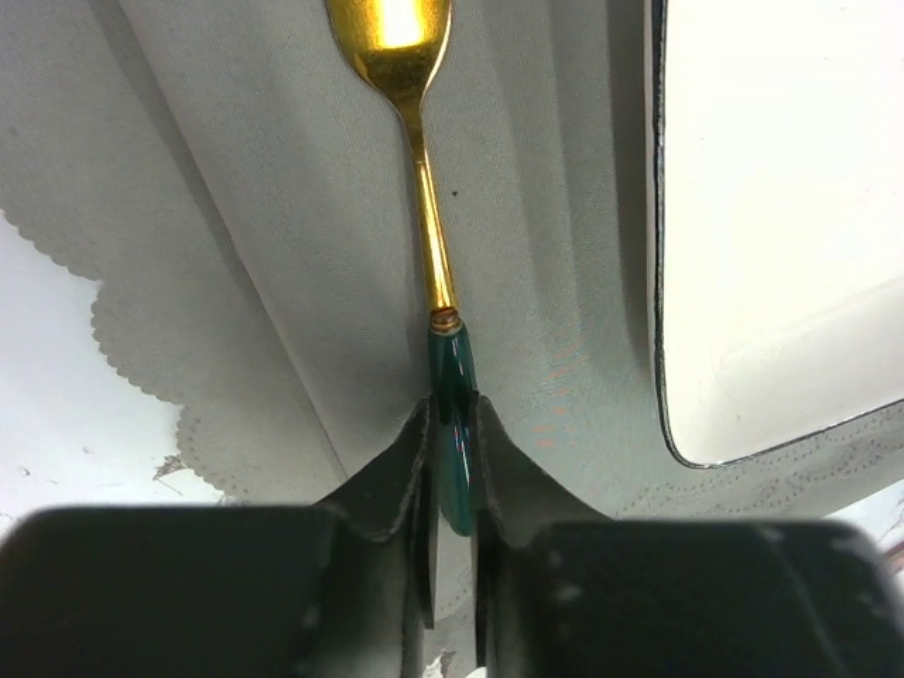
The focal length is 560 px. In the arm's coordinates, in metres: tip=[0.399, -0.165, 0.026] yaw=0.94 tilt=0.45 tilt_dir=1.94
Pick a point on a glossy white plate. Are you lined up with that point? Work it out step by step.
Glossy white plate: at (777, 102)
Where the gripper would land: (445, 390)
Gap right in the picture ≈ 0.076 m
Gap up in the picture ≈ 0.075 m
Picture right, in the arm's axes = (cos(yaw), sin(yaw)) = (cos(0.94), sin(0.94)) = (0.590, 0.808)
Picture up, in the arm's axes = (-sin(yaw), cos(yaw)) = (-0.808, 0.590)
Move = gap right * picture right + gap up * picture up = 0.076 * (0.590, 0.808) + 0.075 * (-0.808, 0.590) = (-0.016, 0.106) m
Target = tip + move = (0.399, -0.165) + (-0.016, 0.106) = (0.383, -0.059) m
Distance to move = sqrt((-0.016)^2 + 0.106^2) = 0.107 m
Lined up (within 0.02 m)? 0.107 >= 0.02, so no
